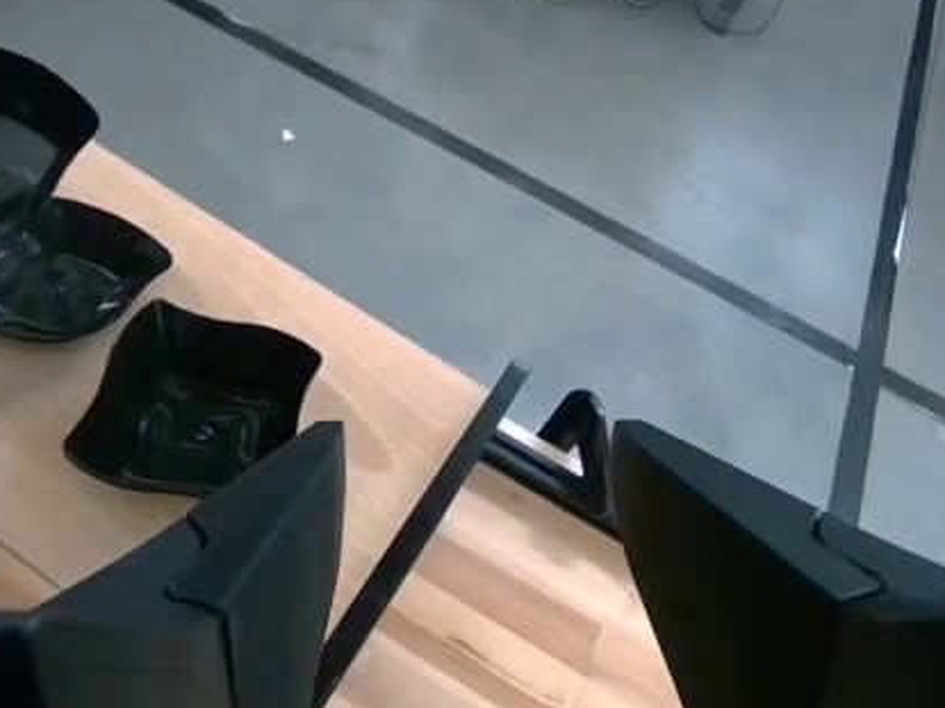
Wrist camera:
Is the glossy black mini plate at pixel x=190, y=415 less than 11 centimeters from where the fingers end? Return a boolean. false
